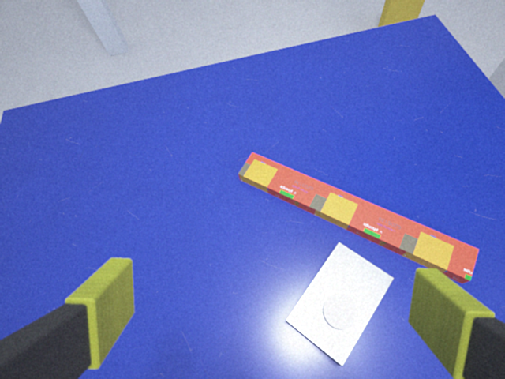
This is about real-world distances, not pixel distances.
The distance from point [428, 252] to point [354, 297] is 9 centimetres.
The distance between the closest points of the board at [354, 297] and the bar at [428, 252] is 2 centimetres.
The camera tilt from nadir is 28°.
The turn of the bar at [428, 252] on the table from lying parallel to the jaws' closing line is 28°.
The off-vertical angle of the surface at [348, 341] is 90°.
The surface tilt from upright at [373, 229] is 90°.
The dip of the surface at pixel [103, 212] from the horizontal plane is 0°.
